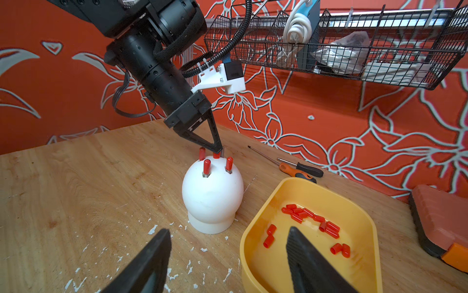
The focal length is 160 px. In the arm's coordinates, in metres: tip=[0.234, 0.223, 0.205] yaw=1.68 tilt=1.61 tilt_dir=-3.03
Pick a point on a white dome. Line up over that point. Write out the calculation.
White dome: pixel (212, 198)
Spot straight below the gripper: below the image
Error right in the image ≈ -0.017 m
Error up in the image ≈ 0.148 m
Image right, in the arm's axes = (cos(yaw), sin(yaw)) = (cos(1.68), sin(1.68)) = (-0.109, 0.994)
Image up, in the arm's axes = (-sin(yaw), cos(yaw)) = (-0.994, -0.109)
Move = error right × image right + error up × image up = -0.017 × (-0.109, 0.994) + 0.148 × (-0.994, -0.109) = (-0.145, -0.033) m
Goal = tip + move = (0.234, 0.223) + (-0.145, -0.033) = (0.089, 0.190) m
Length of the move = √((-0.145)² + (-0.033)²) = 0.149 m
Lined up before moving (within 0.02 m)? 0.149 ≥ 0.02, so no
